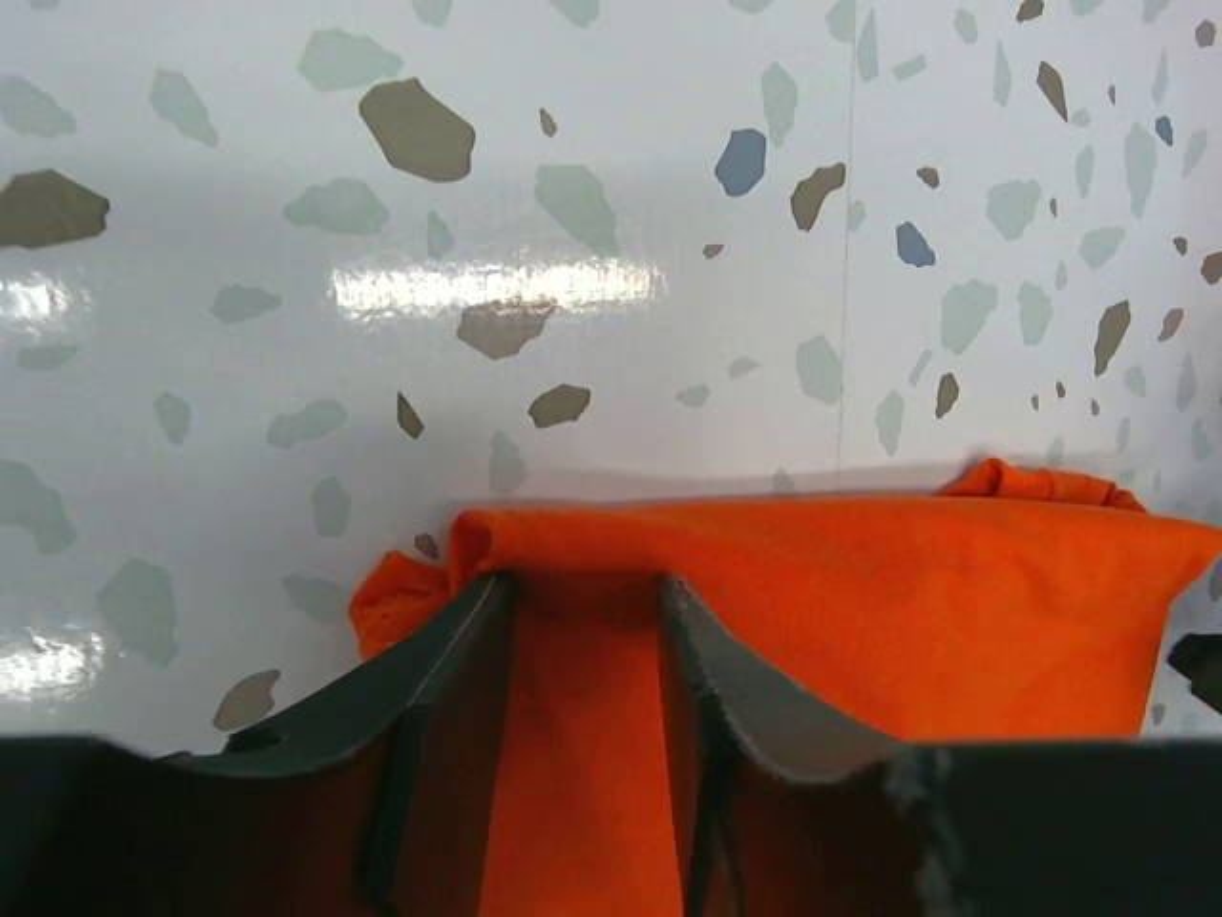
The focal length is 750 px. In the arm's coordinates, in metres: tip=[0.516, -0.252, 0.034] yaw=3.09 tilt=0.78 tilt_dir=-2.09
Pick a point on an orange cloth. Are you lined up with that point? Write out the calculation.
Orange cloth: pixel (965, 616)
Spot straight below the gripper: (581, 586)
Gap right in the picture ≈ 0.112 m
Gap up in the picture ≈ -0.024 m
Picture right, in the arm's axes = (cos(yaw), sin(yaw)) = (cos(3.09), sin(3.09)) = (-0.999, 0.052)
Picture up, in the arm's axes = (-sin(yaw), cos(yaw)) = (-0.052, -0.999)
Move = gap right · picture right + gap up · picture up = 0.112 · (-0.999, 0.052) + (-0.024) · (-0.052, -0.999) = (-0.111, 0.030) m
Target = tip + move = (0.516, -0.252) + (-0.111, 0.030) = (0.405, -0.222) m
Length of the move = √((-0.111)² + 0.030²) = 0.115 m
Lined up (within 0.02 m)? 0.115 ≥ 0.02, so no
